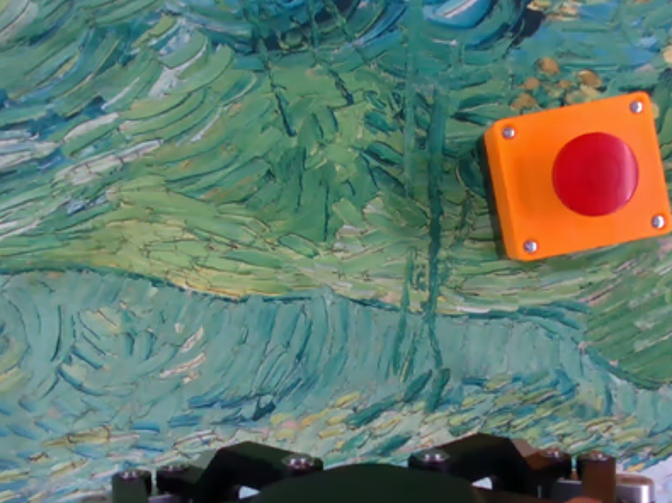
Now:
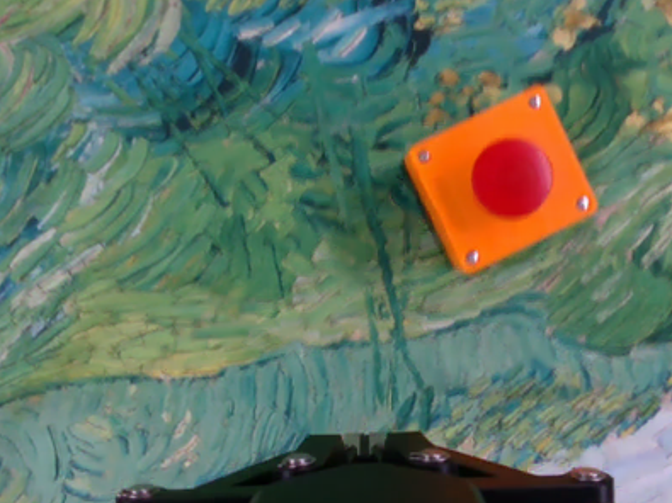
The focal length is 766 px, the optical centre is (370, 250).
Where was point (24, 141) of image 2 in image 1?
[110, 19]
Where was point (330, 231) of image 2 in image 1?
[389, 188]
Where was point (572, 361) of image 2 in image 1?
[598, 381]
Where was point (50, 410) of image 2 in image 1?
[65, 290]
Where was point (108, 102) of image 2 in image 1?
[203, 2]
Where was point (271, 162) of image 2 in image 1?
[348, 103]
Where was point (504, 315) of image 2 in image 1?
[541, 317]
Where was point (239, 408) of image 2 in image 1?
[252, 338]
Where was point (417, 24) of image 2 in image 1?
[531, 5]
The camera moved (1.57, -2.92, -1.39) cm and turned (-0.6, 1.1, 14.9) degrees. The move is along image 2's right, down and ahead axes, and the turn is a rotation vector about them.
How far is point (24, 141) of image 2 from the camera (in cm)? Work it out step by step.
Match in image 1: (110, 19)
Lens distortion: small
With the camera's turn undone = (110, 19) rotated by (0.6, -1.1, -14.9) degrees = (41, 86)
Disparity in y = 86 - 141 = -55 px
Pixels from centre = 86 - 250 = -164 px
Depth = (focal length * move down - pixels from centre * move ahead) / disparity = (766 * (-2.92) - (-164) * (-1.39)) / (-55) = (-2236.72 - 227.96) / (-55) = -2464.68 / (-55) = 44.8 cm
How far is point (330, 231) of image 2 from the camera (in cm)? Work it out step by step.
Match in image 1: (389, 188)
Lens distortion: small
With the camera's turn undone = (389, 188) rotated by (0.6, -1.1, -14.9) degrees = (357, 179)
Disparity in y = 179 - 231 = -52 px
Pixels from centre = 179 - 250 = -71 px
Depth = (focal length * move down - pixels from centre * move ahead) / disparity = (766 * (-2.92) - (-71) * (-1.39)) / (-52) = (-2236.72 - 98.69) / (-52) = -2335.41 / (-52) = 44.9 cm
